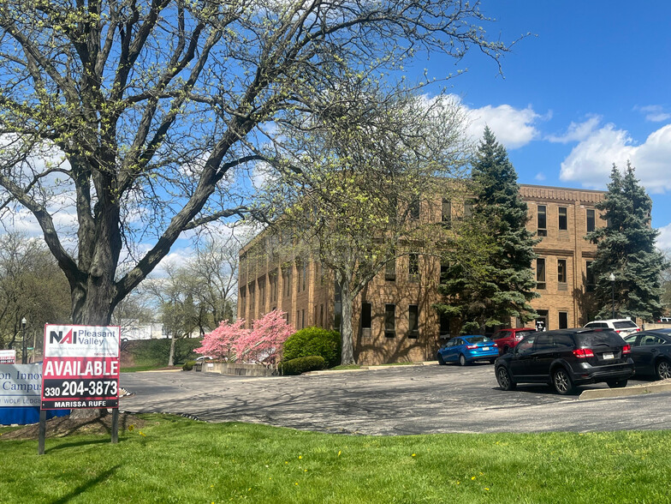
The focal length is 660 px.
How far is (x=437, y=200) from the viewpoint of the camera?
37844 mm

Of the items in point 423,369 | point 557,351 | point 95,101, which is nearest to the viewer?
point 95,101

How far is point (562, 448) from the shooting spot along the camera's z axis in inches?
319

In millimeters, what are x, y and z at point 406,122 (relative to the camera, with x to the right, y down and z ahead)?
(1496, -2714, 13906)

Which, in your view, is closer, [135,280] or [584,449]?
[584,449]

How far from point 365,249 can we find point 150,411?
24.6 ft

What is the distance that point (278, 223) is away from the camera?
14.3 m

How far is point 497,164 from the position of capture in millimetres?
43062

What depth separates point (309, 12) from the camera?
13625 mm

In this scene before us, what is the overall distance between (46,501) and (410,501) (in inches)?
153

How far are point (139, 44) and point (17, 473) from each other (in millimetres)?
8998

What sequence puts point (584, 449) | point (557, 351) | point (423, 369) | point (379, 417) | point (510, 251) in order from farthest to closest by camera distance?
point (510, 251)
point (423, 369)
point (557, 351)
point (379, 417)
point (584, 449)

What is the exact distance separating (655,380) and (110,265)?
15733 millimetres

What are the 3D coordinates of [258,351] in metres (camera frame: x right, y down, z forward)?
(-5.34, 6.87, 45.81)

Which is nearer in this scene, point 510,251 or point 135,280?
point 135,280

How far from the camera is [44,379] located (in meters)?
10.4

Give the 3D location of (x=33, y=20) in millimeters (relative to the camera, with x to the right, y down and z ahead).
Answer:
(-5555, -4263, 12234)

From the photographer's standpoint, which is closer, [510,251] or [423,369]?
[423,369]

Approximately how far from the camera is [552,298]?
161 feet

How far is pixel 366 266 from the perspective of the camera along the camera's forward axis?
3628cm

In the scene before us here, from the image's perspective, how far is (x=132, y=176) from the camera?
12.3 m

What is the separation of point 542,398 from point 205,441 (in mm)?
10230

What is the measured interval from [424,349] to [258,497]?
3770cm
